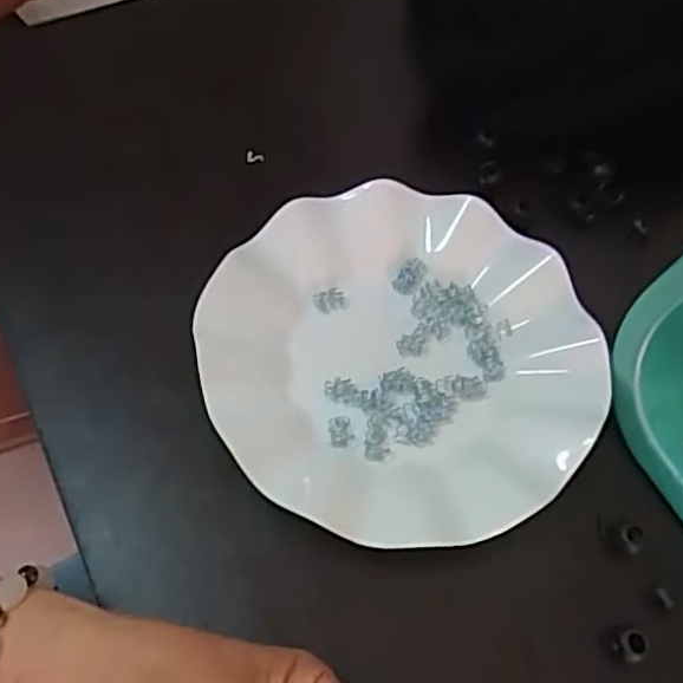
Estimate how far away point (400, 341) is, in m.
0.342
